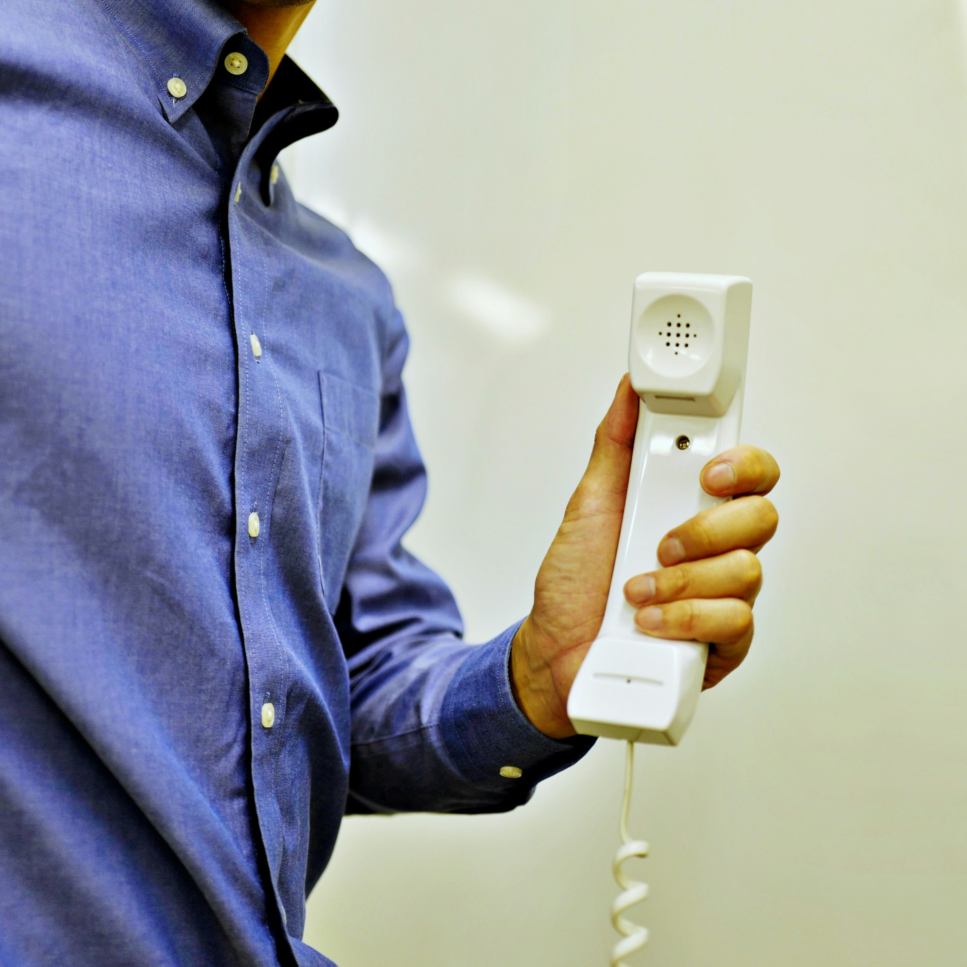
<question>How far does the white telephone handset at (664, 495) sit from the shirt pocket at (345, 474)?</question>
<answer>That's roughly 18.3 cm.</answer>
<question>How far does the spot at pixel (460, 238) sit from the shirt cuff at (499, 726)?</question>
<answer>That's roughly 38.4 cm.</answer>
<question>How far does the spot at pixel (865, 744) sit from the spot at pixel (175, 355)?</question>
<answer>That's roughly 45.8 cm.</answer>
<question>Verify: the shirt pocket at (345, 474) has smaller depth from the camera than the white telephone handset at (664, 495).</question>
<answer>no</answer>
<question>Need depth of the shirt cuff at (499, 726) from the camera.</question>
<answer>Roughly 62.0 cm.</answer>
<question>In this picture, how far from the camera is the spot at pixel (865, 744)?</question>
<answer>That's 73.9 cm.</answer>
